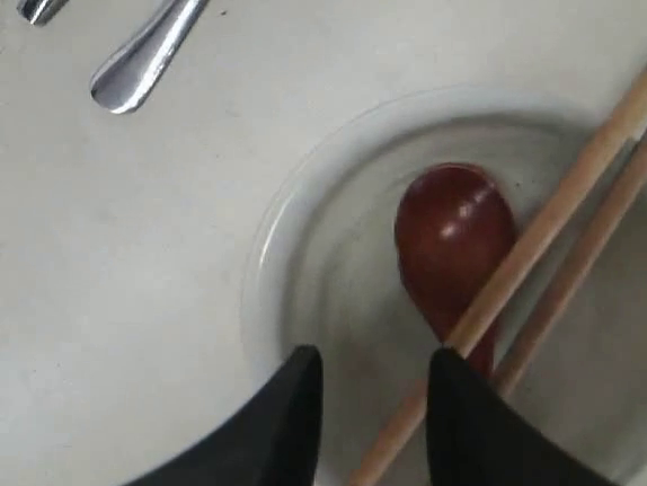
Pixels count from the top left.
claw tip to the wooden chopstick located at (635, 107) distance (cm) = 14
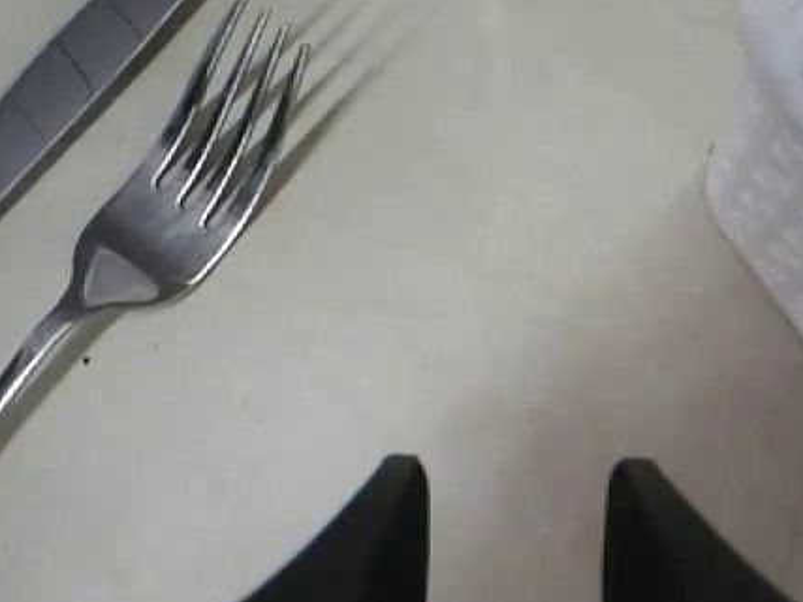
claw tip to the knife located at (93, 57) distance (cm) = 14
